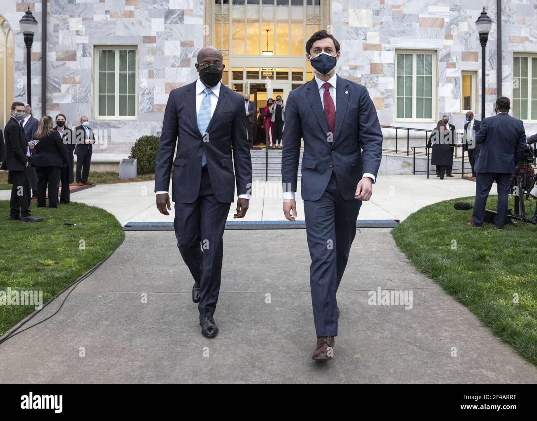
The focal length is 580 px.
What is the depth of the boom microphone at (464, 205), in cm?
1020.3
